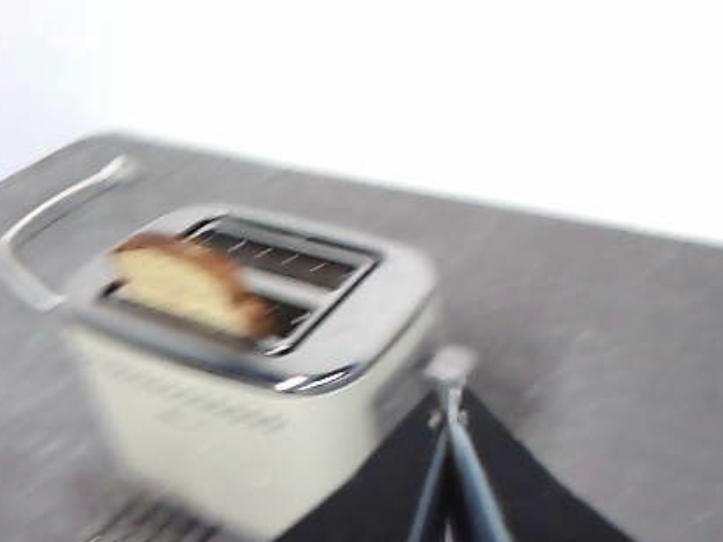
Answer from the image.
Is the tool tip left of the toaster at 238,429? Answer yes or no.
No.
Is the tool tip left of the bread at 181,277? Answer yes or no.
No.
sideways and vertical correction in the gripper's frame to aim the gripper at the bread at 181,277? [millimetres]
Left by 166 mm and down by 117 mm.
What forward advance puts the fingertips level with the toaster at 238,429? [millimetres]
312 mm.
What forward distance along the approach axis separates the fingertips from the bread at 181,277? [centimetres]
34.7 cm.
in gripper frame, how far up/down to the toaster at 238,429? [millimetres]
Down by 204 mm.
